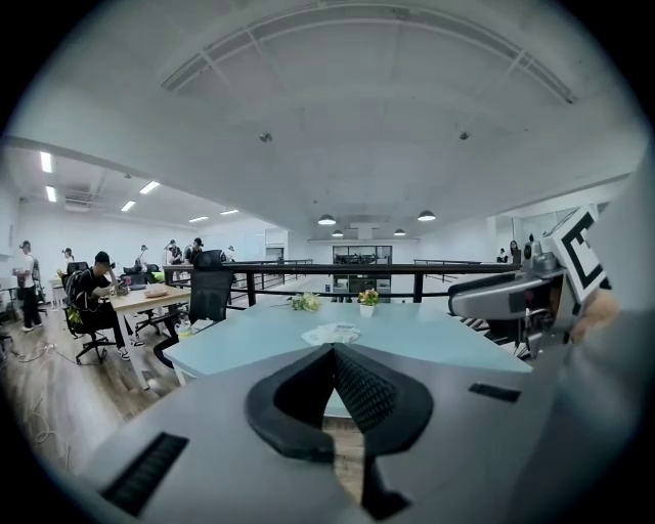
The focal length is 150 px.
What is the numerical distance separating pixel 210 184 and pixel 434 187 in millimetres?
5735

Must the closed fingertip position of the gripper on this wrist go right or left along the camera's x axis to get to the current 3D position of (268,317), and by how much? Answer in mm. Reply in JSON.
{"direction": "left", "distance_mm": 324}

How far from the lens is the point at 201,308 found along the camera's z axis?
41.71 inches

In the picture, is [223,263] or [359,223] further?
[359,223]

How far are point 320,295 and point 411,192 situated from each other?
5.021 m

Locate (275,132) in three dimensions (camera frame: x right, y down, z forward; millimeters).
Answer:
(-1024, -2511, 2322)

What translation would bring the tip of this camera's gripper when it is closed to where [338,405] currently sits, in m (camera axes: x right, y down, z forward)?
(0.010, 0.246, 0.149)

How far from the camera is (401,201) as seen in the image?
5.036 metres

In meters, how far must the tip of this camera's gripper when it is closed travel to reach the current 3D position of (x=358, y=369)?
0.040

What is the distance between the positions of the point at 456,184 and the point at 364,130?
3.045 m

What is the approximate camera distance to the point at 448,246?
4.478 metres

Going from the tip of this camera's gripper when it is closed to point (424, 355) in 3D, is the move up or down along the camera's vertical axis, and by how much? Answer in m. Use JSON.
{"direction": "down", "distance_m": 0.239}

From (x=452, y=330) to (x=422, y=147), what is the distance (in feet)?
12.493

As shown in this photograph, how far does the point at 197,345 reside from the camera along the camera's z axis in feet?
1.371

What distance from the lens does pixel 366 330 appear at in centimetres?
61.9

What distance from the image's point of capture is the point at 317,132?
2439 millimetres

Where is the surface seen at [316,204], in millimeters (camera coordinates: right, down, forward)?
(-481, -2231, 5486)

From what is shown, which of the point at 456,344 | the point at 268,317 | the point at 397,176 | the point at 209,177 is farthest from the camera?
the point at 397,176

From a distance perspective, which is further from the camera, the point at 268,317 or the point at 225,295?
the point at 225,295

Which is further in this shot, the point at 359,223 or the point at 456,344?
the point at 359,223

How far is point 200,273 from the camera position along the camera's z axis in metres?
1.136

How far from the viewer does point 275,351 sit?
455 millimetres

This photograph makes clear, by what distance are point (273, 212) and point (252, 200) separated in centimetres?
94.3

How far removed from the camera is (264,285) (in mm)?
4145

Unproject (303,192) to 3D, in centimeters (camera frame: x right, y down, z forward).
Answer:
(-84.6, -230.3, 467.2)

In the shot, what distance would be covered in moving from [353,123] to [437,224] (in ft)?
15.647

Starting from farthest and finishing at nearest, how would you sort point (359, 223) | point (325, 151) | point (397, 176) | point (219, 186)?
point (359, 223) → point (397, 176) → point (325, 151) → point (219, 186)
